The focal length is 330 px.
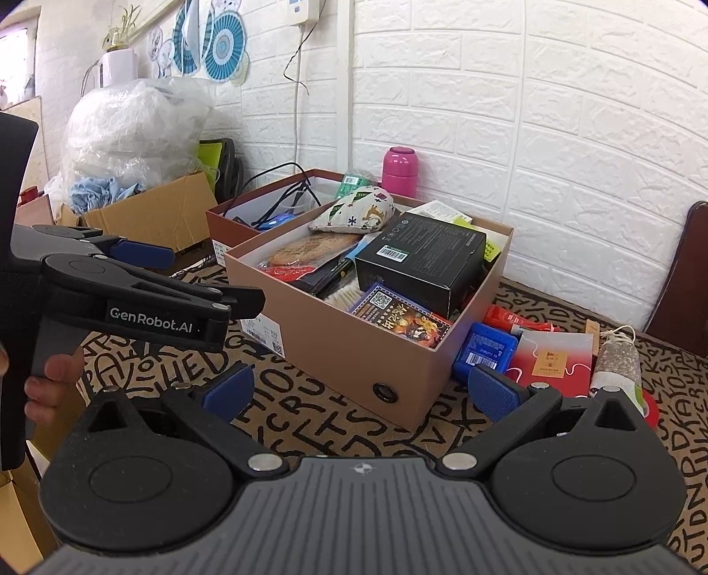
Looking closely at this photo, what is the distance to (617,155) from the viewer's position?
364 millimetres

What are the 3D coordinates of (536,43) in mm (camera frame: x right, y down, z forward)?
(265, -374, 354)

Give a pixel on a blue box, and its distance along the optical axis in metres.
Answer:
[486,349], 0.320 metres

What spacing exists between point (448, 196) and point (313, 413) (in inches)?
17.24

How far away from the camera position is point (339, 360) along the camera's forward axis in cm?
31.0

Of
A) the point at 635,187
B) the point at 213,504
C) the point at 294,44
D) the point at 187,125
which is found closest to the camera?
the point at 213,504

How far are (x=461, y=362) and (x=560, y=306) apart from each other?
279 millimetres

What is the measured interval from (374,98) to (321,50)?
175 millimetres

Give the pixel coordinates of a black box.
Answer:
[421,261]

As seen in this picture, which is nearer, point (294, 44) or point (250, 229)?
point (250, 229)

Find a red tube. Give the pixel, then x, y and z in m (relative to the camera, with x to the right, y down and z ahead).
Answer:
(517,320), at (0.221, 0.049, 0.439)

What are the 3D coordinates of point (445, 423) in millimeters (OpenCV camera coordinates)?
(82, 139, 307)

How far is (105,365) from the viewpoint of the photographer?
1.114ft

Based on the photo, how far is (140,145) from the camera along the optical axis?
1.901ft

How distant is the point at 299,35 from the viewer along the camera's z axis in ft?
1.864

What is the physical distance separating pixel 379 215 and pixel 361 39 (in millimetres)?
390

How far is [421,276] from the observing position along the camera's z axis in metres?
0.287

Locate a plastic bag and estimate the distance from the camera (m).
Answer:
(132,119), 0.538 m

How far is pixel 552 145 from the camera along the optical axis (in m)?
0.423

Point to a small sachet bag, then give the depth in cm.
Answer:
(620,362), 28.9 cm

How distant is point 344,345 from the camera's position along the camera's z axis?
29.3cm

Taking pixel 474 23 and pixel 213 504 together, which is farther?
pixel 474 23

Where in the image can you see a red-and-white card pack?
(552,358)
